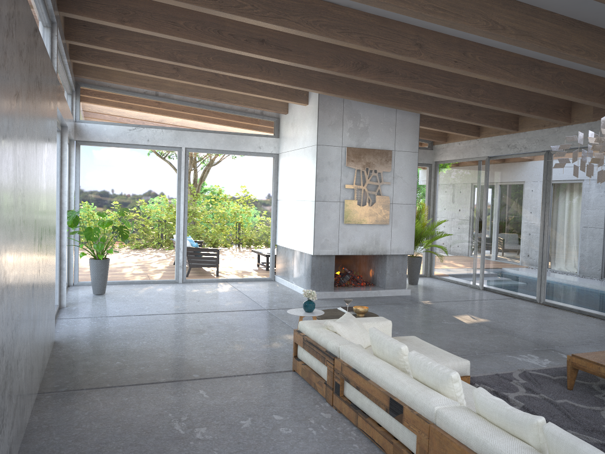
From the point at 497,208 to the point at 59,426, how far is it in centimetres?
898

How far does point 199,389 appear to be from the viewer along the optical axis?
465 centimetres

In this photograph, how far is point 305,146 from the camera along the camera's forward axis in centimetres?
954

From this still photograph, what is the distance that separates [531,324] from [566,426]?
3894mm

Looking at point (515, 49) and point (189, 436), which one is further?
point (515, 49)

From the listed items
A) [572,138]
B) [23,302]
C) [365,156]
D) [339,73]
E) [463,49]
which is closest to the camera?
[23,302]

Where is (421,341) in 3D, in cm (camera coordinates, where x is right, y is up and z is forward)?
(122, -117, 538)

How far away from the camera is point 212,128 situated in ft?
34.5

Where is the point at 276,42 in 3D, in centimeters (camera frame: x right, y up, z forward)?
(-34, 240, 683)

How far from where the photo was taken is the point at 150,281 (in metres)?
10.2

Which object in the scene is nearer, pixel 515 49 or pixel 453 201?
pixel 515 49

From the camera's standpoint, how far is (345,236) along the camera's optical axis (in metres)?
9.33

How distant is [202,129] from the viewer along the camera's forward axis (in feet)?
34.1

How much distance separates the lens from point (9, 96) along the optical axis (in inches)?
116

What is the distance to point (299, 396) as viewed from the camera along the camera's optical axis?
4576 millimetres

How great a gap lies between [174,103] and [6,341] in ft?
25.9

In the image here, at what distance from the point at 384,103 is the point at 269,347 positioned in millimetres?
4727

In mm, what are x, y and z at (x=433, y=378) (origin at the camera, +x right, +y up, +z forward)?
(844, -973, 3378)

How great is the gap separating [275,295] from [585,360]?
5.50 m

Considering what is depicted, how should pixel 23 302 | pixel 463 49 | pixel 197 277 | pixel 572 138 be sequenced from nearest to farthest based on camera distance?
pixel 23 302, pixel 572 138, pixel 463 49, pixel 197 277

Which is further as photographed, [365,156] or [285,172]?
[285,172]

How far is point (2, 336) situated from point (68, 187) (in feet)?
24.0

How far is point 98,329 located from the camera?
260 inches
